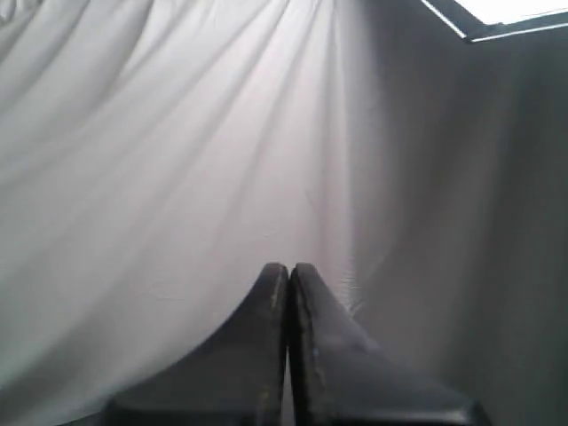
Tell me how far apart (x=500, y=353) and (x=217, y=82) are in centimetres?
81.7

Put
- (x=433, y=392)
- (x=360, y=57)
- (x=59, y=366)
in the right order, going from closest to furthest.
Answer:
(x=433, y=392), (x=360, y=57), (x=59, y=366)

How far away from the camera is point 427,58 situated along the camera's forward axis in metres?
0.809

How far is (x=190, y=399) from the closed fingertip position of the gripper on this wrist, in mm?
67

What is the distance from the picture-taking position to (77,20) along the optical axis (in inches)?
33.04

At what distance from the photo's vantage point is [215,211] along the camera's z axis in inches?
37.38

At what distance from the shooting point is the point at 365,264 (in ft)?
3.040

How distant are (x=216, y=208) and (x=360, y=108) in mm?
368

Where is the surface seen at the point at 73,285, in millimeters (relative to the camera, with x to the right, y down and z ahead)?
(-458, 199, 964)

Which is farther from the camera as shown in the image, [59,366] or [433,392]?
[59,366]

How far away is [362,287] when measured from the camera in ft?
3.072

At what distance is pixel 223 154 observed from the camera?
3.011 ft

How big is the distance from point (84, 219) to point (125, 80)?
1.017 feet

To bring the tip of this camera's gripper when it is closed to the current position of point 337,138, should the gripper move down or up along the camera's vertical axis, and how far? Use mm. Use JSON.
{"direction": "up", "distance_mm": 147}

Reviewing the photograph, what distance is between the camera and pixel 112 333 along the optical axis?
1001 mm

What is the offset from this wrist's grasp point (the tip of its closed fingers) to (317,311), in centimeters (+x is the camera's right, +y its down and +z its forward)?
(0.5, -1.0, -3.1)

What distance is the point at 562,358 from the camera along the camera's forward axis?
0.913 metres

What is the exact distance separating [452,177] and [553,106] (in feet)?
0.673

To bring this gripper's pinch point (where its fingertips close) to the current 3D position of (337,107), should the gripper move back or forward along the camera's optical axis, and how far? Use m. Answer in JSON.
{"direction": "forward", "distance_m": 0.747}

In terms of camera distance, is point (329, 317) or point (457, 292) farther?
point (457, 292)

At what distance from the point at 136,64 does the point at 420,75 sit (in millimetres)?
554

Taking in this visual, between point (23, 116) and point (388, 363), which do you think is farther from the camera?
point (23, 116)

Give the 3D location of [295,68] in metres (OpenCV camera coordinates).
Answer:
(0.024, -0.248, 0.864)

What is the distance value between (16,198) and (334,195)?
0.646 meters

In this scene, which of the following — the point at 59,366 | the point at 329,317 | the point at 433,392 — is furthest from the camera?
the point at 59,366

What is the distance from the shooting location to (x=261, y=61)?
2.856 ft

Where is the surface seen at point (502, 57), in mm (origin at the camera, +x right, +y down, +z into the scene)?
(392, -245, 788)
